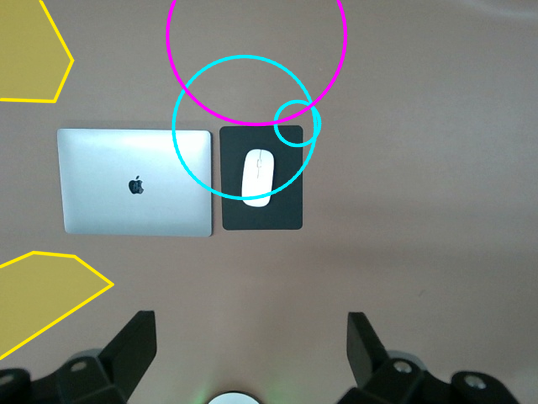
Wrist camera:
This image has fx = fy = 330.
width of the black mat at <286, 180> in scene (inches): 6
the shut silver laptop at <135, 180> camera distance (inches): 26
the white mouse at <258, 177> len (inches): 4
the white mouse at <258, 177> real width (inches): 2
